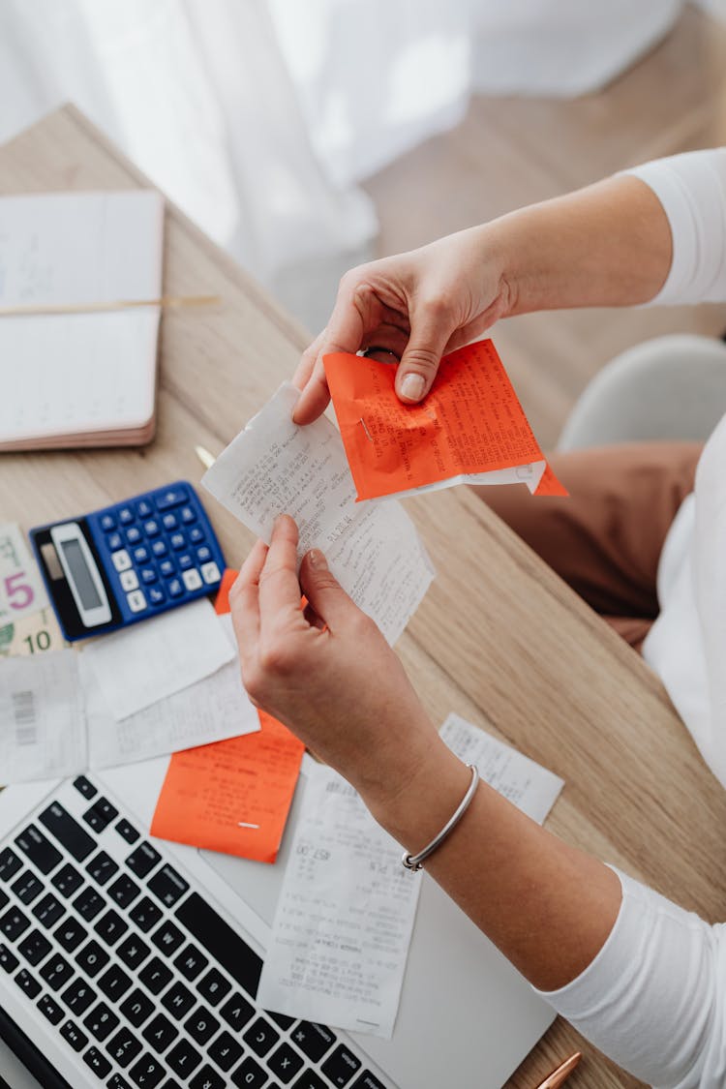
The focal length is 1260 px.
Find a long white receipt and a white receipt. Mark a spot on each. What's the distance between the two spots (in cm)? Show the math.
Long white receipt: pixel (323, 508), depth ~ 57.8 cm
White receipt: pixel (340, 916), depth ~ 62.6 cm
Offset across the image ~ 20.1 cm
Depth offset = 62.6 - 57.8 = 4.8 cm
Straight-line distance = sqrt(offset across the image**2 + depth offset**2) = sqrt(20.1**2 + 4.8**2) = 20.7 cm
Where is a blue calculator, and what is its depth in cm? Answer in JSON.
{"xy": [128, 560], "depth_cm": 67.8}
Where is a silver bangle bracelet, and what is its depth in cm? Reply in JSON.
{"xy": [447, 826], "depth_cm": 57.9}
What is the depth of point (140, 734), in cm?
65.4
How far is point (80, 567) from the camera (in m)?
0.674
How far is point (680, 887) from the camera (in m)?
0.635
